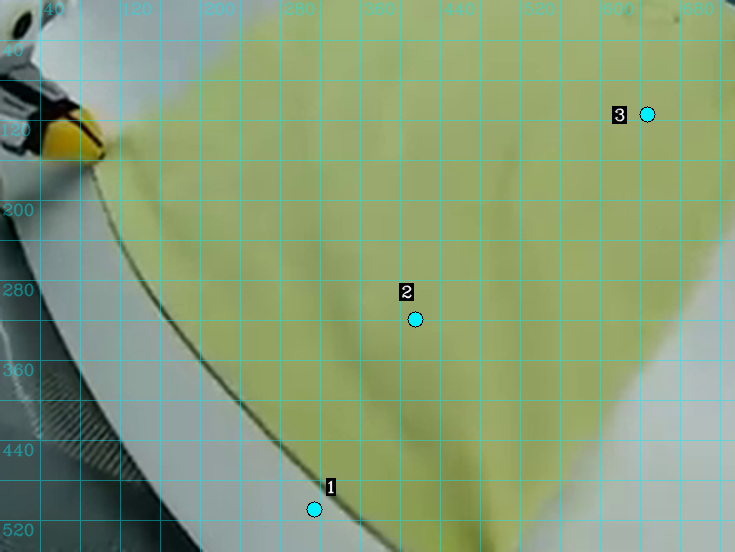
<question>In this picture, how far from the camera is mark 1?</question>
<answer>About 141 millimeters.</answer>
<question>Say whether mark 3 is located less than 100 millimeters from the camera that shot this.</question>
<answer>No.</answer>
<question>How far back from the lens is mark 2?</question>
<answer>About 166 millimeters.</answer>
